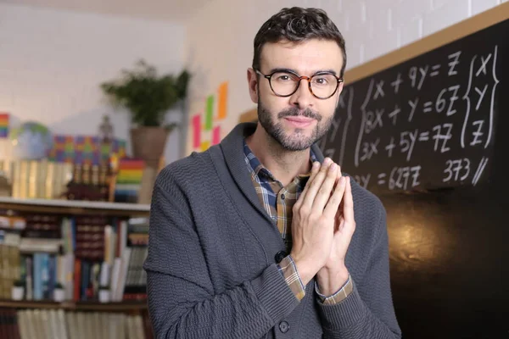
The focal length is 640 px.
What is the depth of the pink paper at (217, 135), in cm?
445.3
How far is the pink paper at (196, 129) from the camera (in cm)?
488.9
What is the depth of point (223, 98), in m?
4.36
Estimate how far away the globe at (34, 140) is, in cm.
460.2
